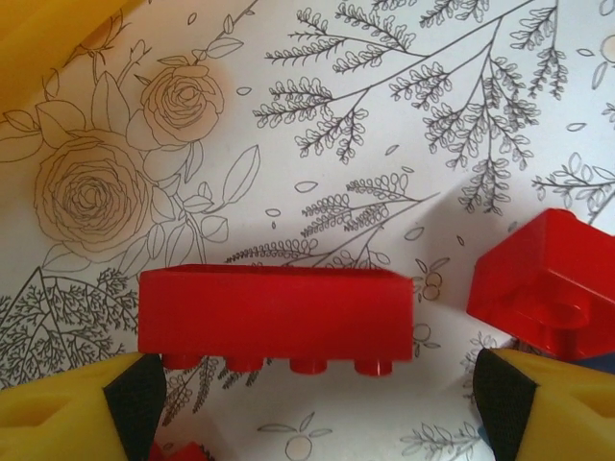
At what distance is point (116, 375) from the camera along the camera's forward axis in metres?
0.077

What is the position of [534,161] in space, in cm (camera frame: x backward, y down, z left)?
(-11.7, -2.2, -7.0)

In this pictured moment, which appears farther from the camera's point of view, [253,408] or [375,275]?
[253,408]

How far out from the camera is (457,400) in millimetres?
114

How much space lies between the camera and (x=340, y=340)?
8.0cm

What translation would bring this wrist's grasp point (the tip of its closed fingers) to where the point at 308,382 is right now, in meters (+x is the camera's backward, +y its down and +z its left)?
(-0.022, 0.013, 0.002)

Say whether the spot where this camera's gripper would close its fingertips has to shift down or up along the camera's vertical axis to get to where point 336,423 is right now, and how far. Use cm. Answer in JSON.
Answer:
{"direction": "down", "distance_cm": 2.5}

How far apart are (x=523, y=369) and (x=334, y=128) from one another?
8.3 centimetres

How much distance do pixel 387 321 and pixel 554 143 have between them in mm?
85

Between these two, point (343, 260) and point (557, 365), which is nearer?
point (557, 365)

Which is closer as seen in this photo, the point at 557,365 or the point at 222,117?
the point at 557,365

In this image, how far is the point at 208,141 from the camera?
0.393 ft

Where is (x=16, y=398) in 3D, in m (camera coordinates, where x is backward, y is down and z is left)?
(-0.068, 0.031, 0.054)

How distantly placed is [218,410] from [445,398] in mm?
71

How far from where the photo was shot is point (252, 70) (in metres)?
0.120

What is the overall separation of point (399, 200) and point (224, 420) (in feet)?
0.289

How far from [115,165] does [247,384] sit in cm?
8.2

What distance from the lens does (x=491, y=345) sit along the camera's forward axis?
0.115m

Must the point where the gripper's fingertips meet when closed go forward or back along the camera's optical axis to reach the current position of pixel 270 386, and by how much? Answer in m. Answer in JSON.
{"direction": "forward", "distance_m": 0.023}

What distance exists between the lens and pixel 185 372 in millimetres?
117

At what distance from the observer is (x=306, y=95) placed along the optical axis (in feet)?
0.392

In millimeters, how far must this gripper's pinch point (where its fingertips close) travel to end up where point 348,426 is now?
35

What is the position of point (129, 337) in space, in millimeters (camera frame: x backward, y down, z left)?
(-118, 34, 58)

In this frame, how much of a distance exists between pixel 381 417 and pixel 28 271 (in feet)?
0.400

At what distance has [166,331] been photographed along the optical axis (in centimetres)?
8.1
